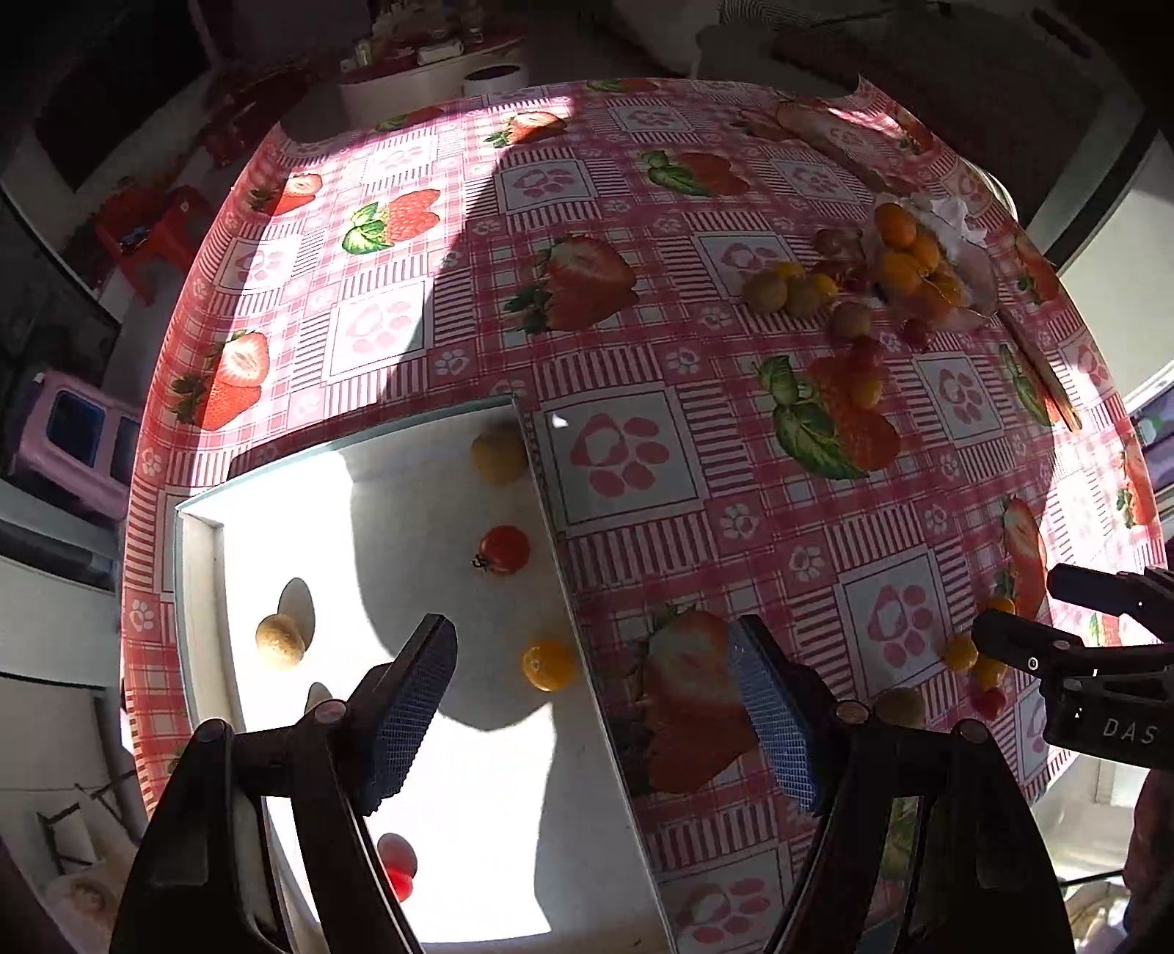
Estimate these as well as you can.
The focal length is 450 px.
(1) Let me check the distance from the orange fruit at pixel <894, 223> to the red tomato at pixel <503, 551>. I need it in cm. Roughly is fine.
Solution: 34 cm
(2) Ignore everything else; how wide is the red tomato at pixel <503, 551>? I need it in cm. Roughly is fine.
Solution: 2 cm
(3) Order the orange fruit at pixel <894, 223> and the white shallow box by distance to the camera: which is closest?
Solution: the white shallow box
